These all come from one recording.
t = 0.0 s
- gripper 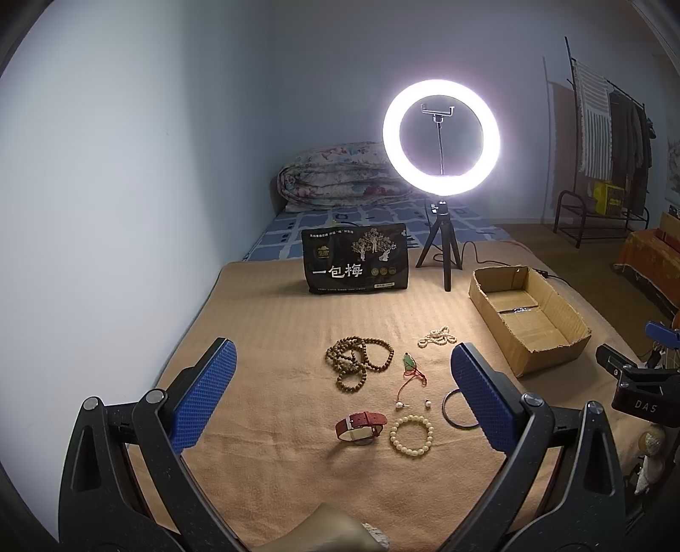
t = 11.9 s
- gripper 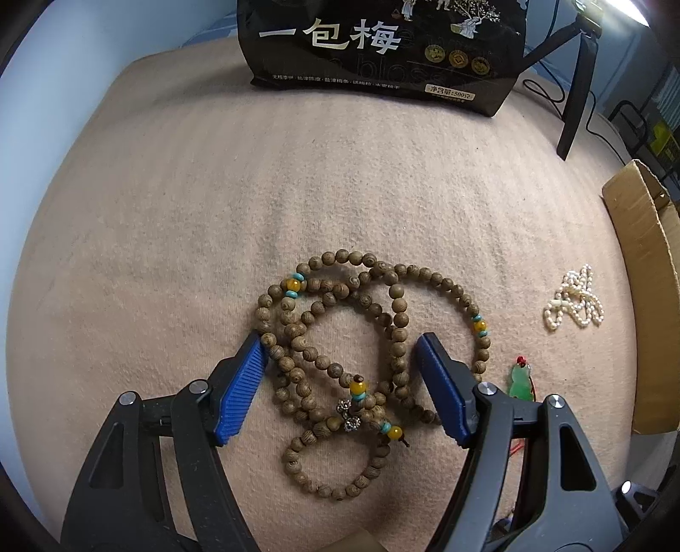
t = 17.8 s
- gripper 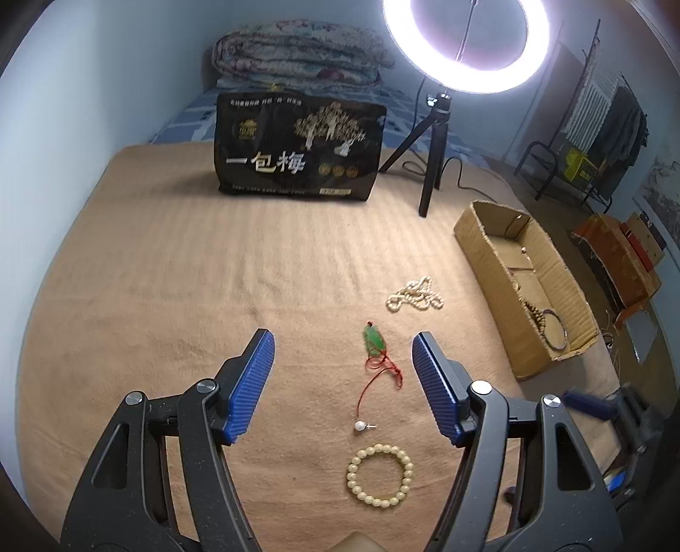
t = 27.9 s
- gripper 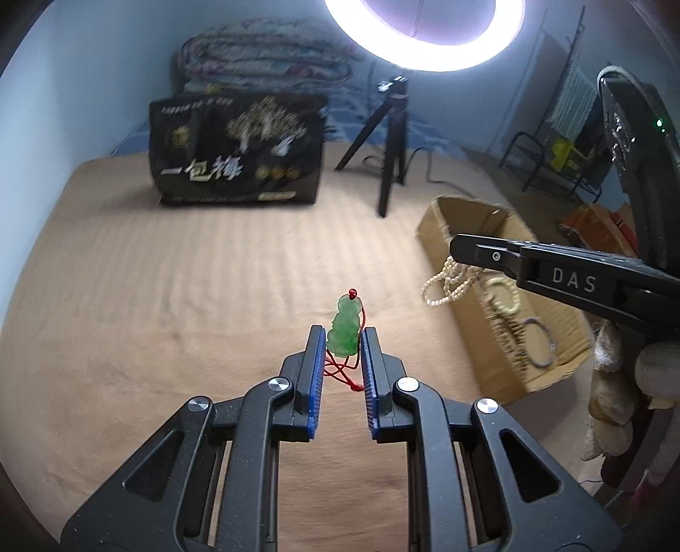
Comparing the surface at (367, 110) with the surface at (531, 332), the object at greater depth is the surface at (367, 110).
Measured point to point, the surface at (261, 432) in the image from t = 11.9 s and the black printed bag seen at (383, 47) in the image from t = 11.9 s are 10.4 in apart.
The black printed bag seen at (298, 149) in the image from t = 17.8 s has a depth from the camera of 13.3 in.
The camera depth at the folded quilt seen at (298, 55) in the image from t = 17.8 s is 30.7 in.
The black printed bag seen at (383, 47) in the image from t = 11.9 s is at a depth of 6.0 in.
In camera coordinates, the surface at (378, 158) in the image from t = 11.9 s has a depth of 6.2 in.
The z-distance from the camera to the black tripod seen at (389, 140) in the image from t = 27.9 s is 13.1 in.
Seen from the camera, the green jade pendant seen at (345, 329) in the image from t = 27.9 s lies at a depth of 4.8 in.
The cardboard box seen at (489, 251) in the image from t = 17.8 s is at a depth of 11.7 in.
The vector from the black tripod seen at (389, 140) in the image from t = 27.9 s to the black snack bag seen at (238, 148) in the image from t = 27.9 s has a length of 8.0 in.
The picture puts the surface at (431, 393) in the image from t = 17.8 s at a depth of 3.4 in.
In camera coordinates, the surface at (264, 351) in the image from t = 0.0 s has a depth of 17.8 in.
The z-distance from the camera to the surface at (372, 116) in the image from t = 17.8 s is 12.6 in.
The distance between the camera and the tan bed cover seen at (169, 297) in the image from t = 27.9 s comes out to 8.9 in.
